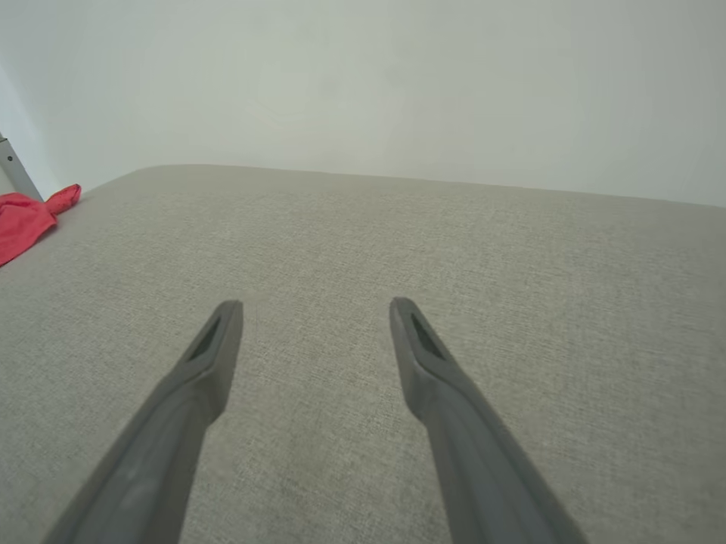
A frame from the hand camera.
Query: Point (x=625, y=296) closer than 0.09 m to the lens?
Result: no
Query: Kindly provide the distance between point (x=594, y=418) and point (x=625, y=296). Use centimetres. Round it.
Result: About 9 cm apart.
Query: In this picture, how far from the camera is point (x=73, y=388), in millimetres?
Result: The depth is 193 mm.
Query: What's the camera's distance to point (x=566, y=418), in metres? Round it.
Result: 0.15 m.
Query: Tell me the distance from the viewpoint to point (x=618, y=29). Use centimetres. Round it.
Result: Maybe 40 cm.
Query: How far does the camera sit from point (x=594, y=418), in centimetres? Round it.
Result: 15 cm.
